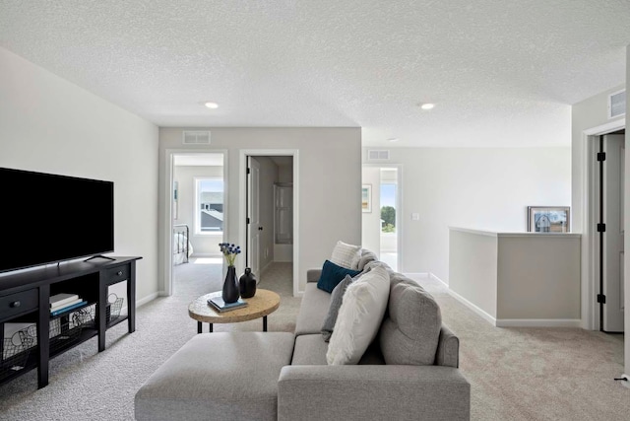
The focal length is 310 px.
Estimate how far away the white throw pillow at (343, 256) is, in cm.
314.6
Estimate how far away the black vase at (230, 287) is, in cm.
242.2
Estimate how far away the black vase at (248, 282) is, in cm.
264.8
